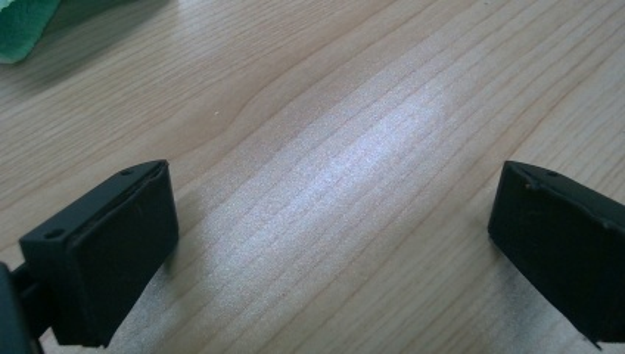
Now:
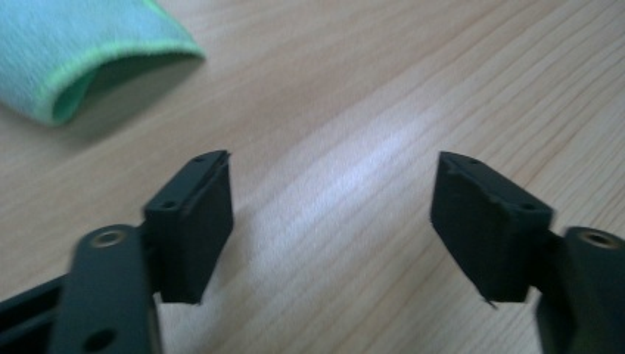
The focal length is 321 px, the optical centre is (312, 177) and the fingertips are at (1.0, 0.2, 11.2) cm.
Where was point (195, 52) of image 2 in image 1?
out of view
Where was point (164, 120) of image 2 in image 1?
[128, 58]
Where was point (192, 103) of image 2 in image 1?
[160, 42]
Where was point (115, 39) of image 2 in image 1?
out of view
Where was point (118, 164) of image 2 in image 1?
[77, 106]
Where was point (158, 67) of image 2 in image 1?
[124, 3]
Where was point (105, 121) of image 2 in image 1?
[64, 61]
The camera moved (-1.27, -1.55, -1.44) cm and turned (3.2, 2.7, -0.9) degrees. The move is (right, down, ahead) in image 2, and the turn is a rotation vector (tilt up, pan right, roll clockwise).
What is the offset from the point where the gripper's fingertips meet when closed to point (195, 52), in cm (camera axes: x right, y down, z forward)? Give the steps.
In image 1: out of view, so can't triangulate
Estimated depth ~ 14.9 cm
Right of the camera = (x - centre x) * depth / focal length = (195 - 312) * 14.9 / 321 = -5.4 cm
Down from the camera = (y - centre y) * depth / focal length = (52 - 177) * 14.9 / 321 = -5.8 cm
From the fingertips = (right, down, depth) - fingertips = (-5.4, -5.8, 14.9) - (1.0, 0.2, 11.2) = (-6.4, -6.0, 3.7) cm
Between the fingers? no
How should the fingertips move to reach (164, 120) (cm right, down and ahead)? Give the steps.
In image 1: (128, 58)
Lens distortion: small
With the camera's turn undone = (128, 58) rotated by (-3.2, -2.7, 0.9) degrees = (113, 72)
Shift in x = 113 - 164 = -51 px
Pixels from centre = 113 - 312 = -199 px
Depth = (focal length * move right - pixels from centre * move ahead) / shift = (321 * (-1.27) - (-199) * (-1.44)) / (-51) = (-407.67 - 286.56) / (-51) = -694.23 / (-51) = 13.6 cm
Right of the camera = (x - centre x) * depth / focal length = (164 - 312) * 13.6 / 321 = -6.3 cm
Down from the camera = (y - centre y) * depth / focal length = (120 - 177) * 13.6 / 321 = -2.4 cm
From the fingertips = (right, down, depth) - fingertips = (-6.3, -2.4, 13.6) - (1.0, 0.2, 11.2) = (-7.3, -2.6, 2.4) cm
Between the fingers? no
